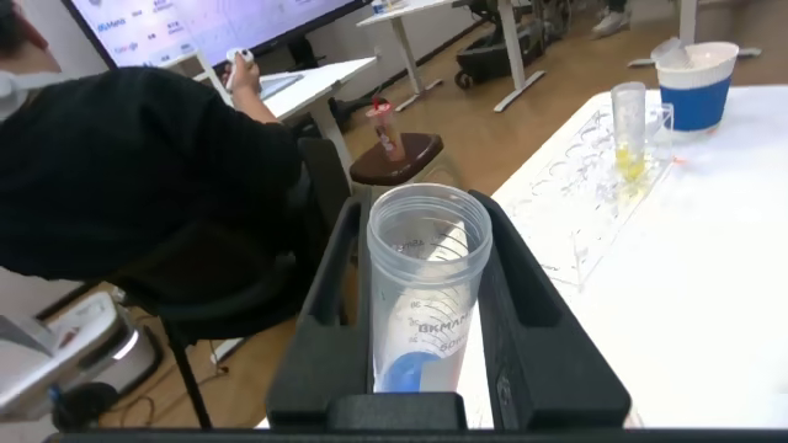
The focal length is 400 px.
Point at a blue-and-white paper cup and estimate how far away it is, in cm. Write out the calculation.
Pixel: (693, 86)
Edge pixels: (695, 44), (709, 128)
Size in pixels = √((709 − 695)² + (128 − 44)²) = 85 px
Physical size ≈ 10.5 cm
Depth = focal length × physical size ÷ size in pixels = 400 × 10.5 ÷ 85 = 49.4 cm
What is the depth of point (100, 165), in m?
0.64
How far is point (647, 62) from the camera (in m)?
2.34
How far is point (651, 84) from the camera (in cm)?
211.9
